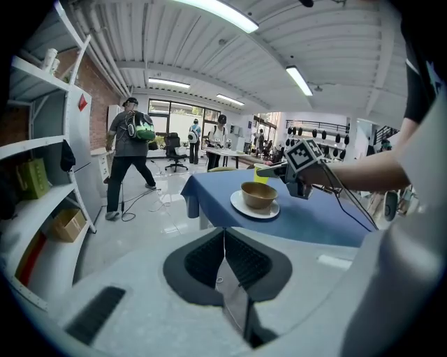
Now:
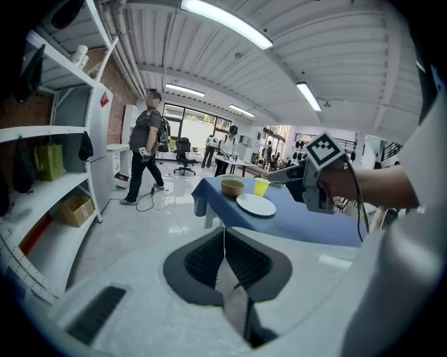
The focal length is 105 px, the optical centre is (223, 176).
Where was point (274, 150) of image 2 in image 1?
[266, 138]
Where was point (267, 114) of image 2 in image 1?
[256, 102]
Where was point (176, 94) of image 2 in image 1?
[160, 88]
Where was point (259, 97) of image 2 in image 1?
[247, 85]
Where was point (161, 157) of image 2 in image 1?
[151, 155]
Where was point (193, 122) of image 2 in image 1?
[181, 116]
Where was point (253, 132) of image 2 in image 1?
[244, 121]
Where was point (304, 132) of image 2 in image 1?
[296, 118]
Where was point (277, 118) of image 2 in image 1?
[267, 105]
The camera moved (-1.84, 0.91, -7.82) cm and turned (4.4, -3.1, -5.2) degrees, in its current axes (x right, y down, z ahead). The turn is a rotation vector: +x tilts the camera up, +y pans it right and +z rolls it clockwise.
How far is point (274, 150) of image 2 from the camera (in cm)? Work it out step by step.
Same point in image 1: (266, 138)
Lens distortion: small
With the camera's turn undone = (266, 138) rotated by (-4.4, 3.1, 5.2) degrees = (275, 150)
Shift in x = 275 - 274 = 1 px, too small to triangulate
Estimated depth ≈ 549.9 cm
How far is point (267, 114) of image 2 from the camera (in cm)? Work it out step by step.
Same point in image 1: (256, 102)
Lens distortion: too large to triangulate
Estimated depth ≈ 394.6 cm
